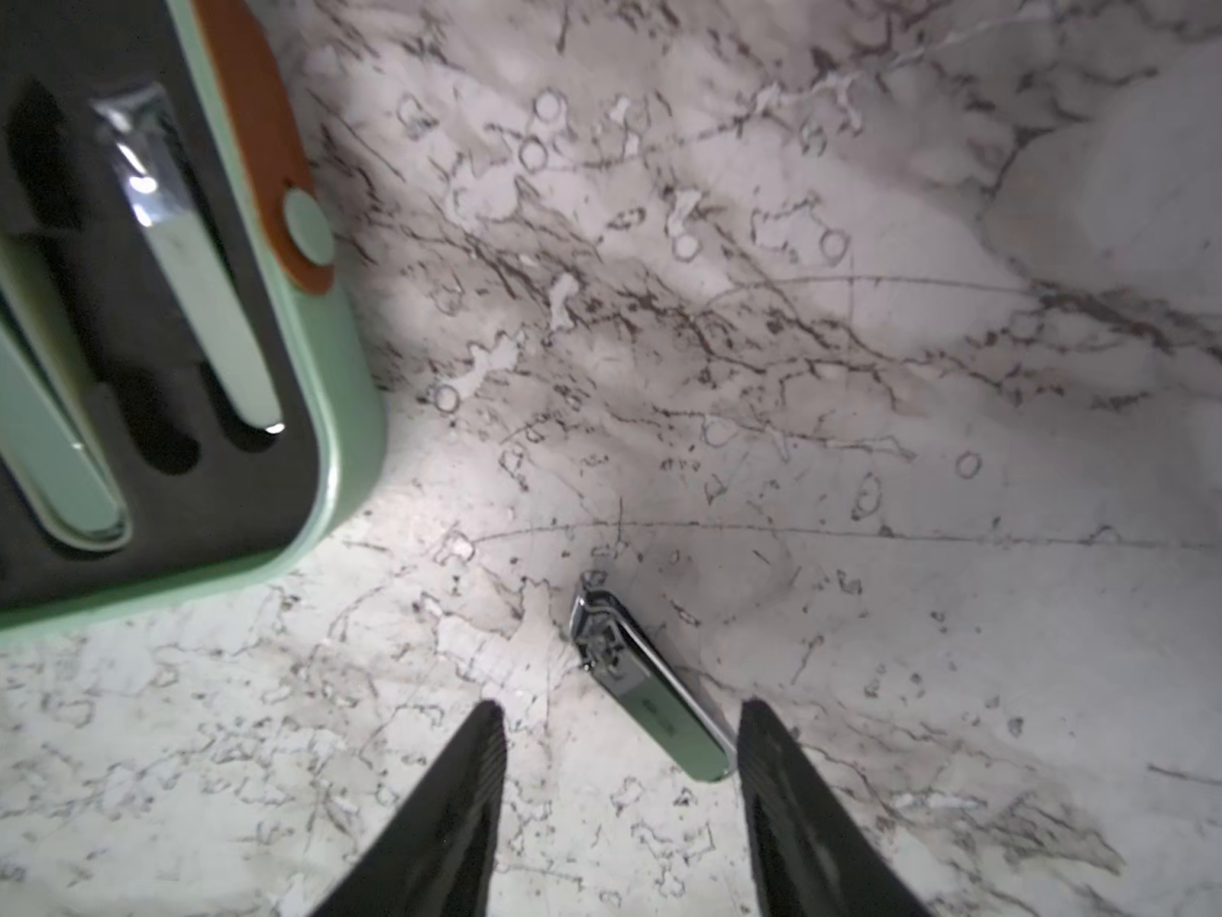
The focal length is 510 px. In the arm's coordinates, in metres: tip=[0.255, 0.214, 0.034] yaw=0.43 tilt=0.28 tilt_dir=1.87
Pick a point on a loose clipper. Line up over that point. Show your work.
Loose clipper: at (647, 682)
Spot straight below the gripper: (625, 681)
Error right in the image: about 0.004 m
Error up in the image: about -0.001 m
Image right, in the arm's axes = (cos(yaw), sin(yaw)) = (cos(0.43), sin(0.43)) = (0.909, 0.417)
Image up, in the arm's axes = (-sin(yaw), cos(yaw)) = (-0.417, 0.909)
Move = error right * image right + error up * image up = 0.004 * (0.909, 0.417) + (-0.001) * (-0.417, 0.909) = (0.004, 0.001) m
Goal = tip + move = (0.255, 0.214) + (0.004, 0.001) = (0.259, 0.215) m
Distance to move = sqrt(0.004^2 + 0.001^2) = 0.004 m
Lined up before moving (within 0.02 m)? 0.004 < 0.02, so yes
